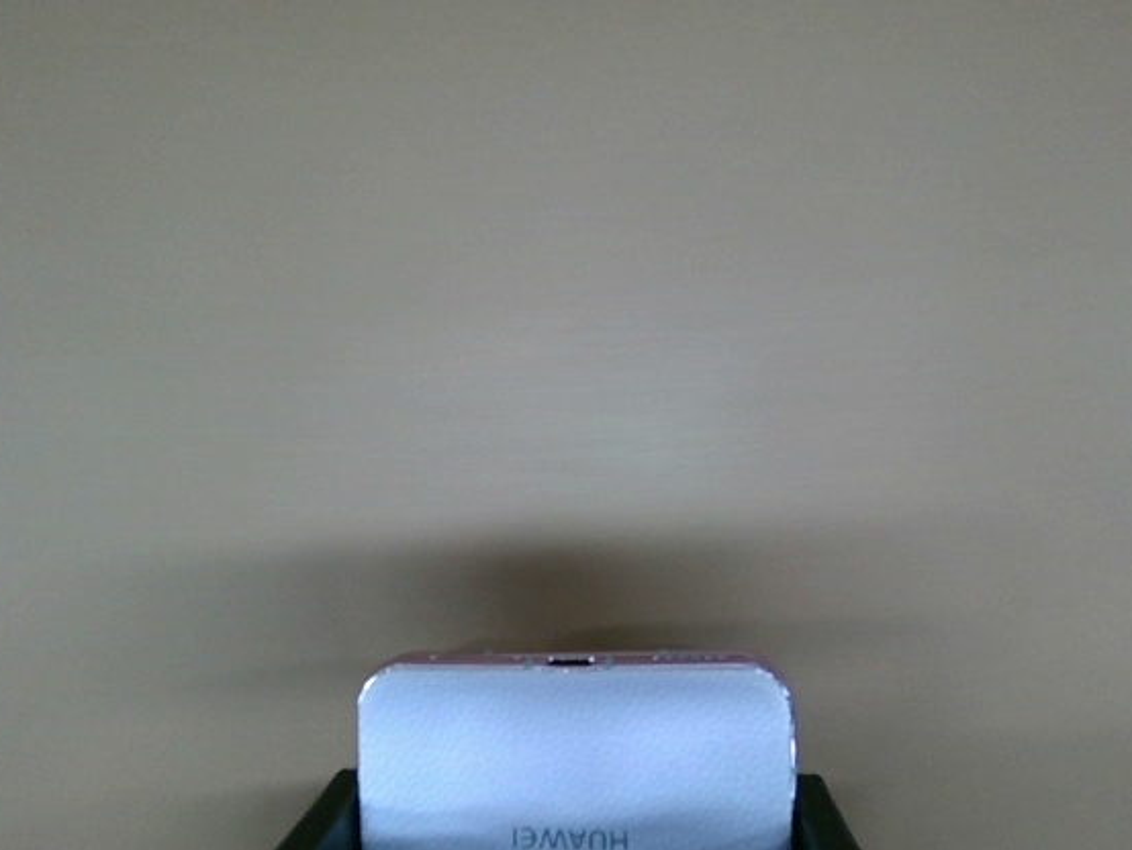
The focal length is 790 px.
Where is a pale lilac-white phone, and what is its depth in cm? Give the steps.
Pixel: (575, 816)
Edges: (362, 816), (791, 816)
Apparent size = 791 - 362 = 429 px
True size ≈ 6.9 cm
Distance from the camera = focal length * true size / apparent size = 790 * 6.9 / 429 = 12.7 cm
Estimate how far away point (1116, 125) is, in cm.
18.2
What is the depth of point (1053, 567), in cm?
18.2
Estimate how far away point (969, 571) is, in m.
0.181
